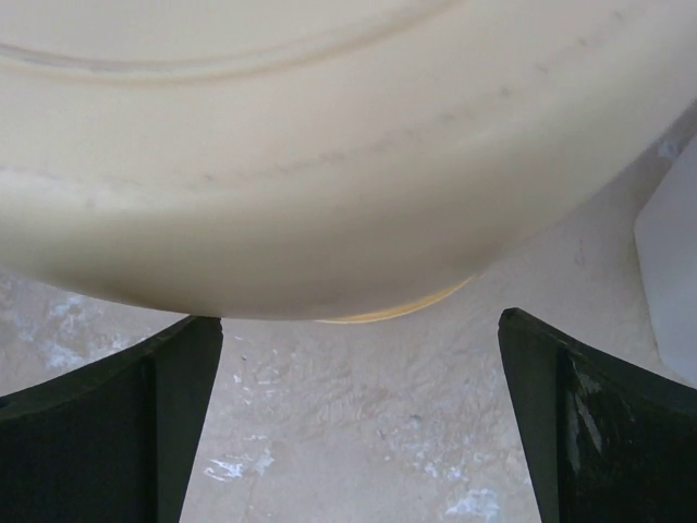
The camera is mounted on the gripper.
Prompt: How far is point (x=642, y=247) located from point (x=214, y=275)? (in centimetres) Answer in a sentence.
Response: The actual distance between point (x=642, y=247) and point (x=214, y=275) is close to 27.5 centimeters.

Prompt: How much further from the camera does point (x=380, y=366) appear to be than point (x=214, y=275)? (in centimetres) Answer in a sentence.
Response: Depth-wise, point (x=380, y=366) exceeds point (x=214, y=275) by 19.3 centimeters.

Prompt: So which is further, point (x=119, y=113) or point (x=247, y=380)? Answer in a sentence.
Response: From the camera's viewpoint, the farther of point (x=119, y=113) and point (x=247, y=380) is point (x=247, y=380).

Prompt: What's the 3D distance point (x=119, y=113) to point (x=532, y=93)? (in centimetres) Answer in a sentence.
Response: A straight line from point (x=119, y=113) to point (x=532, y=93) would be 7.8 centimeters long.

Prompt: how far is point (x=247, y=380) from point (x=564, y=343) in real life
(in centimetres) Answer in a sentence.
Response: A straight line from point (x=564, y=343) to point (x=247, y=380) would be 23.3 centimeters long.

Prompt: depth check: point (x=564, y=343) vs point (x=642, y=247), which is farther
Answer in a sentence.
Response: Of point (x=564, y=343) and point (x=642, y=247), the one with the larger depth is point (x=642, y=247).

